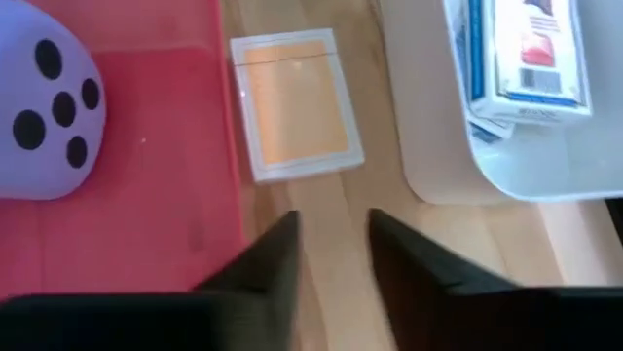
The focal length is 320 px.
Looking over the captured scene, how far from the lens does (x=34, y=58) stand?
0.442ft

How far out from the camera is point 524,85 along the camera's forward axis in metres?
0.187

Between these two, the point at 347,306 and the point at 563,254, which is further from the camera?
the point at 563,254

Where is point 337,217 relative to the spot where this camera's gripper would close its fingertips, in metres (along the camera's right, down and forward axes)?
(0.007, 0.010, 0.095)

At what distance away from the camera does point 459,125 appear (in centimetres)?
14.1

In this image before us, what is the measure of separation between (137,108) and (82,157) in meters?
0.046

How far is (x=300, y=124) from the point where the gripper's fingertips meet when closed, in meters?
0.097

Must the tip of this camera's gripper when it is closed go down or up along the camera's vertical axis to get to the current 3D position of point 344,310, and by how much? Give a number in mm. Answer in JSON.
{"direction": "down", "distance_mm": 65}

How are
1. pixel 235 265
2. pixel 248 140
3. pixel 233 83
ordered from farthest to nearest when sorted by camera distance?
pixel 233 83
pixel 248 140
pixel 235 265

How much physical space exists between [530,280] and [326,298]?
0.454 feet

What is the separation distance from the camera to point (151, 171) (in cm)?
19.6

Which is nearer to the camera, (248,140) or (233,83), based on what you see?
(248,140)

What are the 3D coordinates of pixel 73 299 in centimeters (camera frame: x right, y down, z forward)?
(-2.7, 1.4, 3.5)

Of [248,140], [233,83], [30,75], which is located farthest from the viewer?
[233,83]

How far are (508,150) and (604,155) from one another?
0.169 ft

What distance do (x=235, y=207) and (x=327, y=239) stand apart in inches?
2.41

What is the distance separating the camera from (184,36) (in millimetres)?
215

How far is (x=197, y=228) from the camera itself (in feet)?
0.633

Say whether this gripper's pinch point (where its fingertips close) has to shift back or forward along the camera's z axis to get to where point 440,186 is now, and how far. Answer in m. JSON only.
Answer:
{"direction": "forward", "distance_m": 0.066}

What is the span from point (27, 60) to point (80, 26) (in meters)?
0.097

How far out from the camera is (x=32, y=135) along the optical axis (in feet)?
0.454

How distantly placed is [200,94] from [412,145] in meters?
0.140

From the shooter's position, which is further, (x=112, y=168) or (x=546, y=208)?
(x=546, y=208)

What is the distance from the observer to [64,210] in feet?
0.609

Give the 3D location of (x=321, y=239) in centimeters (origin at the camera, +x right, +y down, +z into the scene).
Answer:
(0.8, 4.1, 20.1)

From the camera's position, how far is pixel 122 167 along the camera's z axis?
19.4 cm

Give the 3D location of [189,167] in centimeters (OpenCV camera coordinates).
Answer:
(-7.5, -0.4, 19.9)
